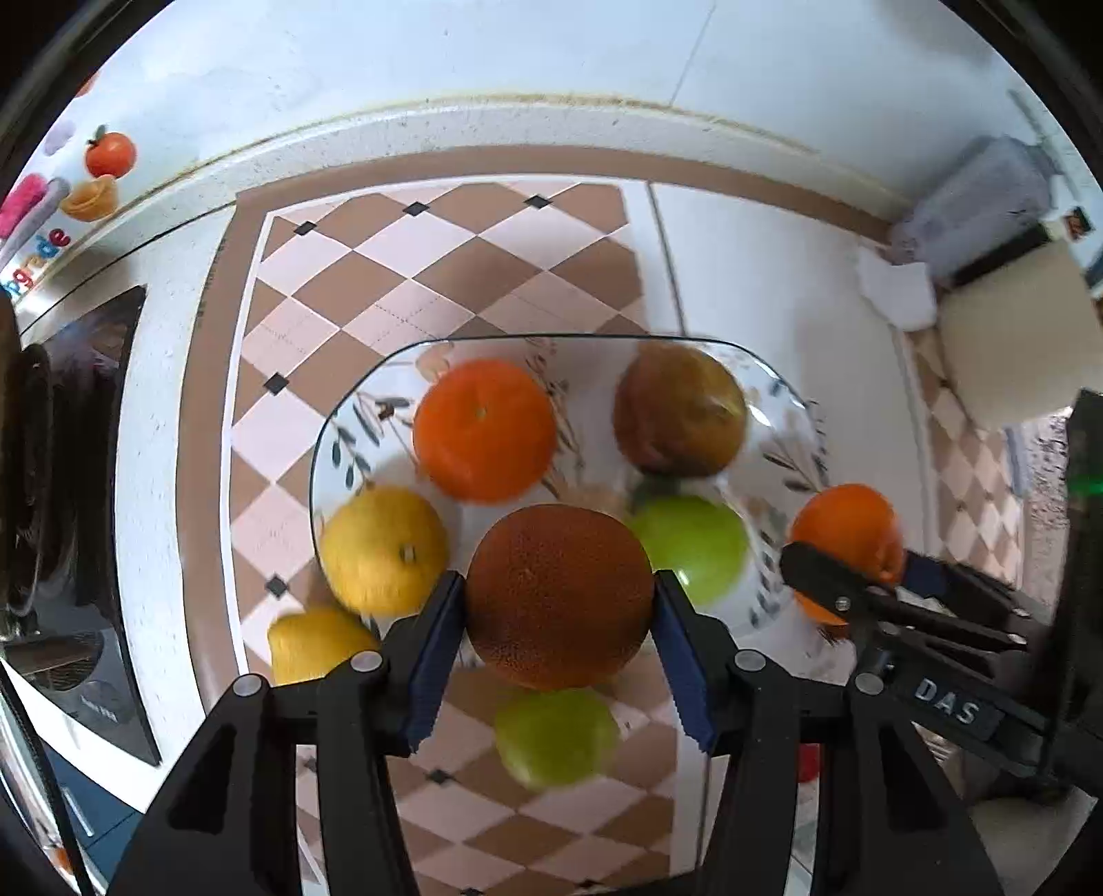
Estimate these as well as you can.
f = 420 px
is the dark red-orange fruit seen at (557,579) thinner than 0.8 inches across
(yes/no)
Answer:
No
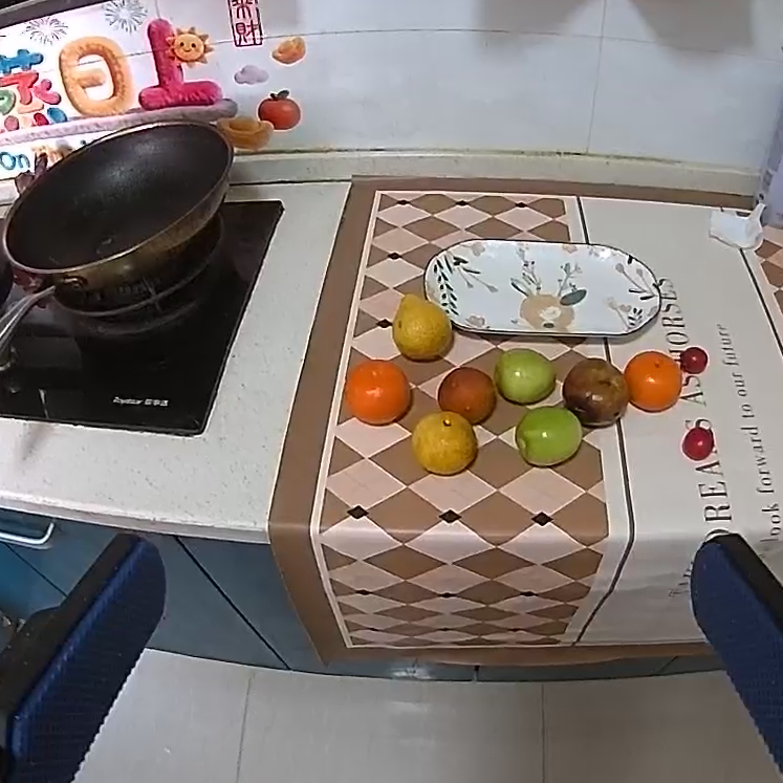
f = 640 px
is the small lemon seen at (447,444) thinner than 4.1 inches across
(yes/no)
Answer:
Yes
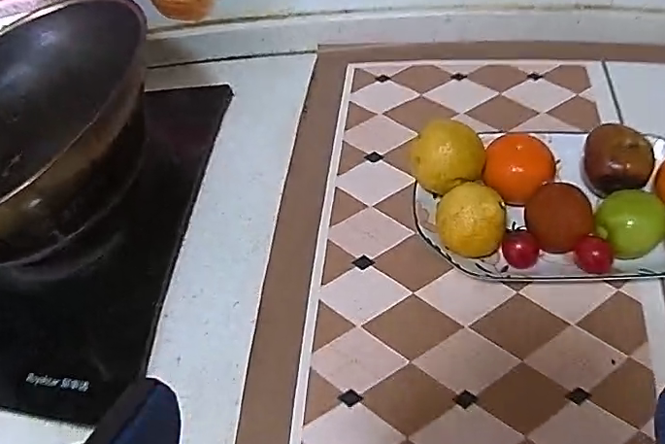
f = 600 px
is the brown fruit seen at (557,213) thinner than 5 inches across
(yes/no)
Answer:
Yes
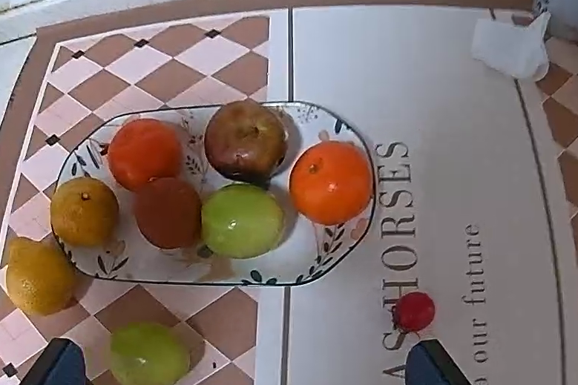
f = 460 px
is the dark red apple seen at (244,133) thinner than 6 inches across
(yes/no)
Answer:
Yes
